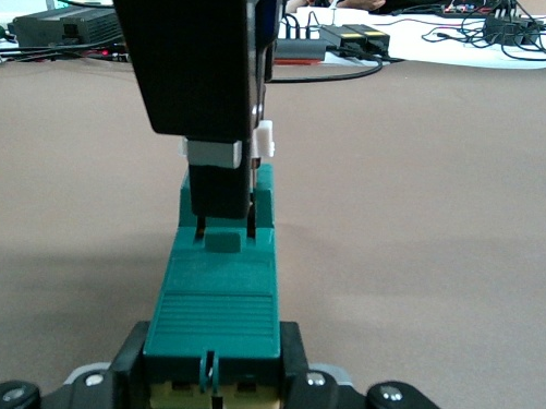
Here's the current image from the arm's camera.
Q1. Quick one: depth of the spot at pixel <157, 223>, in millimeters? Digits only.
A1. 243

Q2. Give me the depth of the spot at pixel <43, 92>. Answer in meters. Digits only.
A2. 0.466

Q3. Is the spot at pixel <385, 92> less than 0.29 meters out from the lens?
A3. No.

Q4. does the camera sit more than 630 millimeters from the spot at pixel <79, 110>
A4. No.

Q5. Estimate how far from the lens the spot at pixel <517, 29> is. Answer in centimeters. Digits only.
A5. 76.7

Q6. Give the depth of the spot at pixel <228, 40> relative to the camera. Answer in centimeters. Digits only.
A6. 10.1

